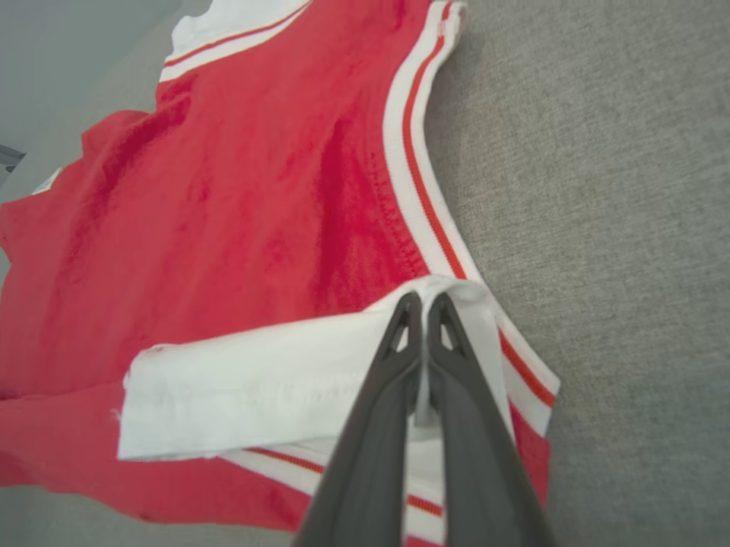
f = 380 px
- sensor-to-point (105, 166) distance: 244 millimeters
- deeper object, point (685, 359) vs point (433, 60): point (433, 60)
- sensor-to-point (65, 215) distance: 290 millimeters
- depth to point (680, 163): 96 millimeters
